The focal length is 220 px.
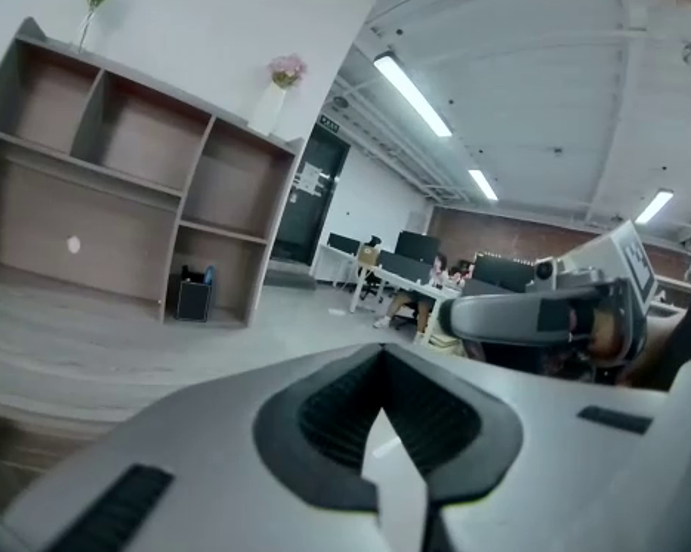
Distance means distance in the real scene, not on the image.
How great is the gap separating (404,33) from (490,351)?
2242 millimetres

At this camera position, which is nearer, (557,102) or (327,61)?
(327,61)

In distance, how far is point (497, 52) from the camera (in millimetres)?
929

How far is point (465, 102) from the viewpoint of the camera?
167.9cm

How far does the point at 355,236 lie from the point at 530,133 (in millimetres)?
3209

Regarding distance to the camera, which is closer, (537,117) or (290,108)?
(290,108)

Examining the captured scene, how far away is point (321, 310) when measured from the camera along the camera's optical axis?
2.907 m

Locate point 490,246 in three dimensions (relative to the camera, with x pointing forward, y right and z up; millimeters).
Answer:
(4117, 3077, 556)

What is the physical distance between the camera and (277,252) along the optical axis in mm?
3513

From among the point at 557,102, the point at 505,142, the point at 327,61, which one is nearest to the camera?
the point at 327,61

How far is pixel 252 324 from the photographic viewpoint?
0.675m

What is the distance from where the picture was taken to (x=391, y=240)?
15.293ft

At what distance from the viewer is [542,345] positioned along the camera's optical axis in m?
0.095

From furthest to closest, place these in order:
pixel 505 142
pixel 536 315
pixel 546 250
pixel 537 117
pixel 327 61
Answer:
pixel 546 250
pixel 505 142
pixel 537 117
pixel 327 61
pixel 536 315

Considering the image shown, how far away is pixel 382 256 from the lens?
9.041 feet

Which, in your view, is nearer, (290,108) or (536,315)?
(536,315)

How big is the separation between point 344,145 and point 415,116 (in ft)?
4.957

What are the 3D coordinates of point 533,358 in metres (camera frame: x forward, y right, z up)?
(0.118, 0.122, -0.062)

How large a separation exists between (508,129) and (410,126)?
128.1 cm

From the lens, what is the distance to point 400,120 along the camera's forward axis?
7.994 ft

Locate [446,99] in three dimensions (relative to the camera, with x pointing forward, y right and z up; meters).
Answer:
(1.764, 1.038, 1.870)

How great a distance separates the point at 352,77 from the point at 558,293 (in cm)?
277.7

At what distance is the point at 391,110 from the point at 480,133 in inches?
46.67
